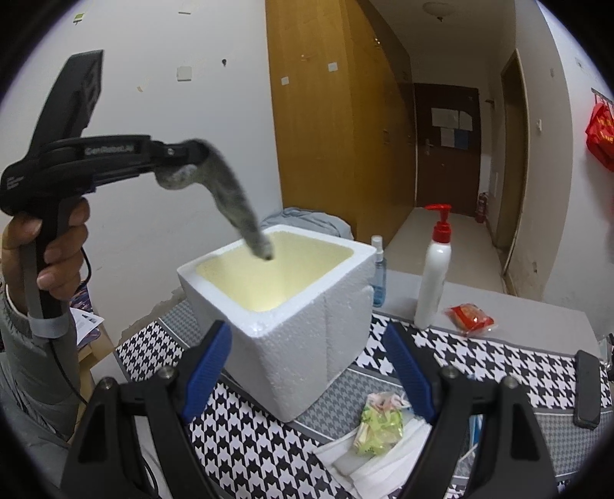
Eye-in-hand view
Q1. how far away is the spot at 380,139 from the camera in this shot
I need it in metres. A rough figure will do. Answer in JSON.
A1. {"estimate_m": 1.6}

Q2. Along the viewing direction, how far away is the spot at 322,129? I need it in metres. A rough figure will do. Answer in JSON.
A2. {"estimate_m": 1.3}

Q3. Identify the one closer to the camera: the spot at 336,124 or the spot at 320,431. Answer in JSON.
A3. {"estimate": "spot at 320,431"}

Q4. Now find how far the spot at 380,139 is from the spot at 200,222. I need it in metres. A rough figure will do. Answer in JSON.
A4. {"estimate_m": 1.5}

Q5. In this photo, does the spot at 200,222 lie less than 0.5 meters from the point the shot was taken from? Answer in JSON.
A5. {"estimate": false}

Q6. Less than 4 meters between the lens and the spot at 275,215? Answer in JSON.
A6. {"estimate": true}

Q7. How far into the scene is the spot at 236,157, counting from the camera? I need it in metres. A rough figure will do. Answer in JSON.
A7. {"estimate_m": 1.3}

